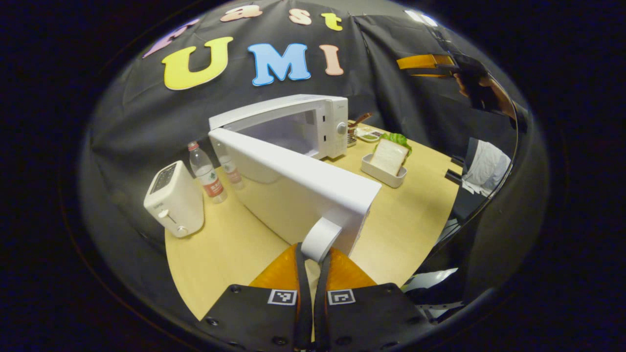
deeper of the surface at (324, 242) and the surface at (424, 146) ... surface at (424, 146)
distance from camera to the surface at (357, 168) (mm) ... 578
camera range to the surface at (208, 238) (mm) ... 347
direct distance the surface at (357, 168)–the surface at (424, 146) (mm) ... 499
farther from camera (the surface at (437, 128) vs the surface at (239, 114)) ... surface at (437, 128)
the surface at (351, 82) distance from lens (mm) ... 890
